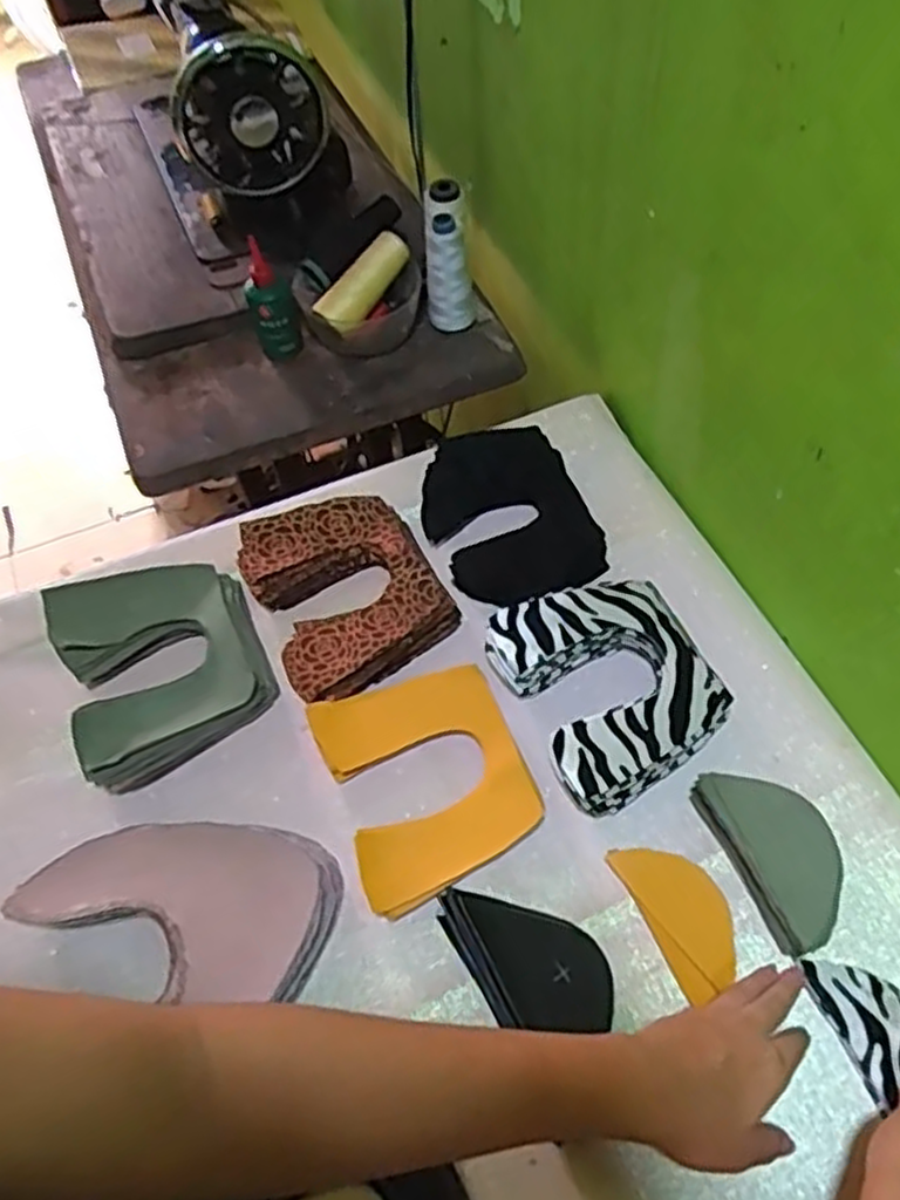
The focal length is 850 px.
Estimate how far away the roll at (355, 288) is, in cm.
82.4
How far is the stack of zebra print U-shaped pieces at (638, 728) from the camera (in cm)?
61.2
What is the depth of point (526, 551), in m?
0.693
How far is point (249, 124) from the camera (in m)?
0.797
